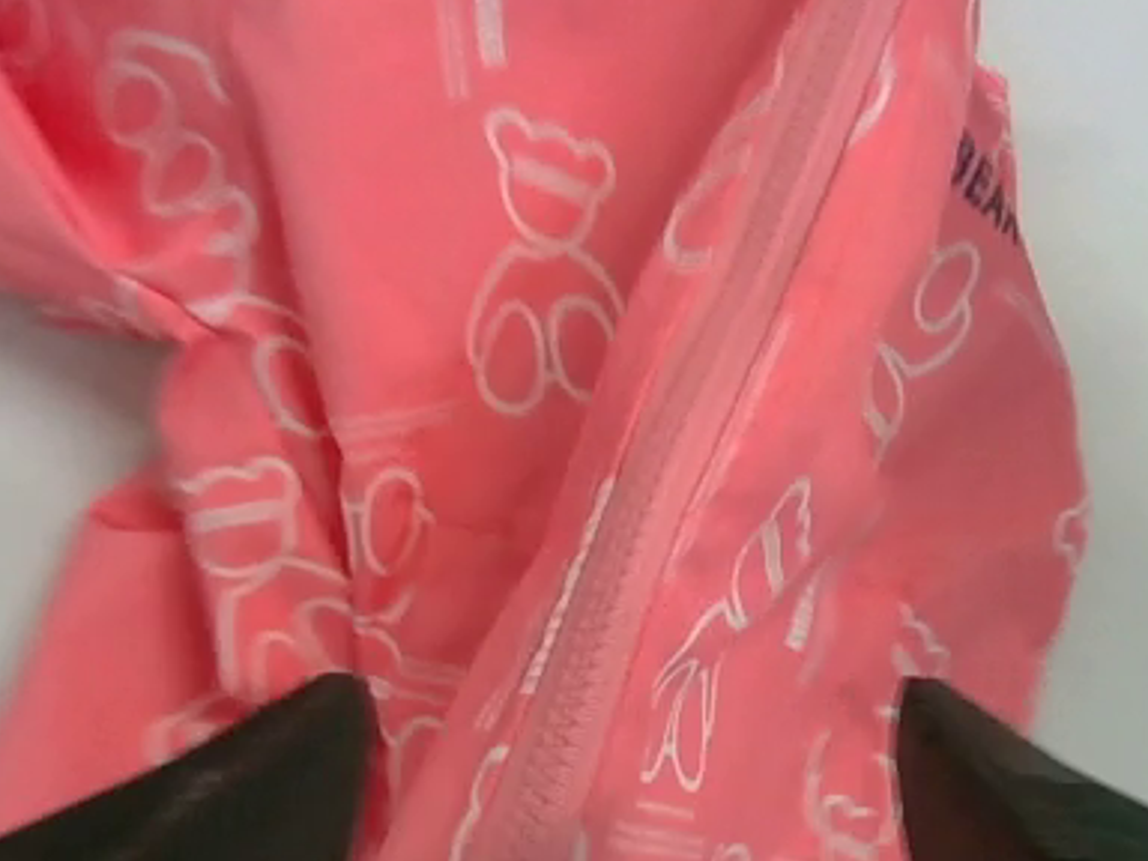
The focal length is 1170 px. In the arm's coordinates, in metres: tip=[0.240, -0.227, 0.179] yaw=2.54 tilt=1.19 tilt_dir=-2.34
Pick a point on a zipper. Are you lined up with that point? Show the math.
Zipper: at (665, 479)
Where the gripper would land if lowered vertically: (395, 802)
Gap right in the image ≈ 0.030 m
Gap up in the image ≈ 0.055 m
Image right, in the arm's axes = (cos(yaw), sin(yaw)) = (cos(2.54), sin(2.54)) = (-0.824, 0.566)
Image up, in the arm's axes = (-sin(yaw), cos(yaw)) = (-0.566, -0.824)
Move = gap right * image right + gap up * image up = 0.030 * (-0.824, 0.566) + 0.055 * (-0.566, -0.824) = (-0.056, -0.028) m
Goal = tip + move = (0.240, -0.227) + (-0.056, -0.028) = (0.184, -0.255) m
Distance to move = sqrt((-0.056)^2 + (-0.028)^2) = 0.063 m
Lined up (within 0.02 m)? 0.063 >= 0.02, so no
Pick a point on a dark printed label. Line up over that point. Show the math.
Dark printed label: at (988, 195)
Where the gripper would land if lowered vertically: (395, 802)
Gap right in the image ≈ 0.126 m
Gap up in the image ≈ 0.151 m
Image right, in the arm's axes = (cos(yaw), sin(yaw)) = (cos(2.54), sin(2.54)) = (-0.824, 0.566)
Image up, in the arm's axes = (-sin(yaw), cos(yaw)) = (-0.566, -0.824)
Move = gap right * image right + gap up * image up = 0.126 * (-0.824, 0.566) + 0.151 * (-0.566, -0.824) = (-0.189, -0.053) m
Goal = tip + move = (0.240, -0.227) + (-0.189, -0.053) = (0.051, -0.280) m
Distance to move = sqrt((-0.189)^2 + (-0.053)^2) = 0.196 m
Lined up already (within 0.02 m)? 0.196 >= 0.02, so no
